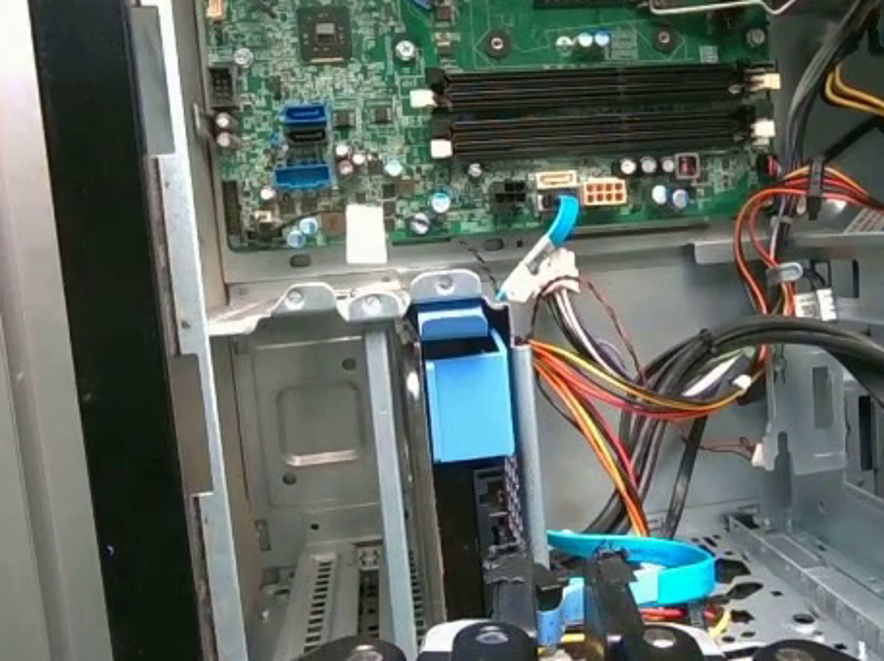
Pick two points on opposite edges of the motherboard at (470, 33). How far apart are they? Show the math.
True span ≈ 24.9 cm
Edge pixels: (205, 42), (767, 25)
Span in pixels = √((767 - 205)² + (42 - 25)²) = 562 px
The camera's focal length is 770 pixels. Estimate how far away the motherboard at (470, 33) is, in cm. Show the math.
Distance from the camera = focal length × true span / span in pixels = 770 × 24.9 / 562 = 34.1 cm
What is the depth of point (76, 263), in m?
0.163
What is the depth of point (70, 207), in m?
0.162
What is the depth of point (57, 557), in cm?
33.5
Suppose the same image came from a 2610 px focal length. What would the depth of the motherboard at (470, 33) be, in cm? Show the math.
Distance from the camera = focal length × true span / span in pixels = 2610 × 24.9 / 562 = 115.6 cm
